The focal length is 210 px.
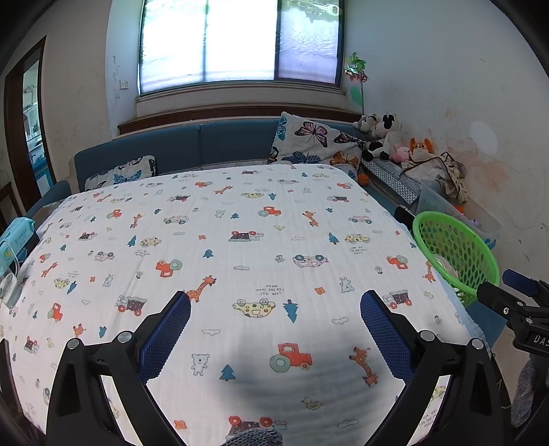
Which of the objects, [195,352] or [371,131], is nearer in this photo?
[195,352]

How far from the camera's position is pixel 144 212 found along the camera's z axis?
41.1 centimetres

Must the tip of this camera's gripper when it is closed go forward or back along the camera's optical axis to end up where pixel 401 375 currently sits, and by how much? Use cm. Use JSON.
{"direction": "back", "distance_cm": 7.8}

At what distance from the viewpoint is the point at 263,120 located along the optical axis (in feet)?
3.953

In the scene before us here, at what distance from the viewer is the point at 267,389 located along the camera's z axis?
169 millimetres

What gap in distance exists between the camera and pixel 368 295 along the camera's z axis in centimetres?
9.2

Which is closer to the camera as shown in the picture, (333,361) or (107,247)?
(333,361)

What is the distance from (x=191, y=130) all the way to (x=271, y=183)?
0.951 m

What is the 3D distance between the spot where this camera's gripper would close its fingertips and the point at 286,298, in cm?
14.1

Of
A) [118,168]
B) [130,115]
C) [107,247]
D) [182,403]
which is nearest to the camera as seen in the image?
[182,403]

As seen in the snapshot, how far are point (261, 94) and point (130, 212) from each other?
69.49 inches

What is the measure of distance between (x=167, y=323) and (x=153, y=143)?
4.655ft

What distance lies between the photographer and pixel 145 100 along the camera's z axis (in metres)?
1.428

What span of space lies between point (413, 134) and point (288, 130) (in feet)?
2.740

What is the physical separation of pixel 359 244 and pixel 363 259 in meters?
0.037

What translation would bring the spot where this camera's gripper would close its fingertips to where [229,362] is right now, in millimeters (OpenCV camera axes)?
(-47, 102, 60)

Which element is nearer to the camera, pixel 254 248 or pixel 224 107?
pixel 254 248

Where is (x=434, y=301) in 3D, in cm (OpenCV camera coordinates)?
(25.0, 10.5, 24.7)

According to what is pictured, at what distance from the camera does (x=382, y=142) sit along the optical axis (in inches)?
47.20

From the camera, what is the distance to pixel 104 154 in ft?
3.429

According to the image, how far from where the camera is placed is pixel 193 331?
216 mm

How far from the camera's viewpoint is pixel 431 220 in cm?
43.1

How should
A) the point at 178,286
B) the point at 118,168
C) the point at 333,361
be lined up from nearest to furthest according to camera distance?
the point at 333,361 → the point at 178,286 → the point at 118,168

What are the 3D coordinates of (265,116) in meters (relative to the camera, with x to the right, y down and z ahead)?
(-0.063, -0.881, 1.417)

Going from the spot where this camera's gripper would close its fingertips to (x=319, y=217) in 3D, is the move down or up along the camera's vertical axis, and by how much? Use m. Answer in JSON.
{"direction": "up", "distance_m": 0.067}

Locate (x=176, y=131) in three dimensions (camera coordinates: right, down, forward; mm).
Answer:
(-617, -648, 1122)

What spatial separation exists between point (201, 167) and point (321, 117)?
101.8cm
